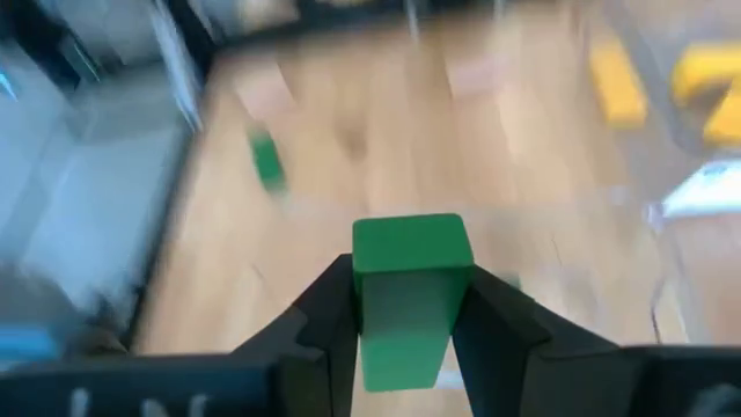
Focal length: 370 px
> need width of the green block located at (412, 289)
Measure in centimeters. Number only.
2
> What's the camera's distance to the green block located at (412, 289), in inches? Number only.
3
